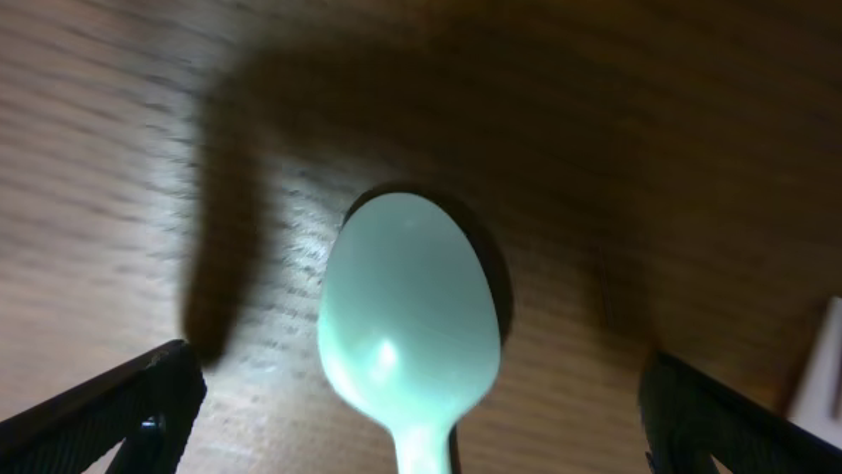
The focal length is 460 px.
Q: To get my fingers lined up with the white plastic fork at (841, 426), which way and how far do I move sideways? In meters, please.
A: right 0.087
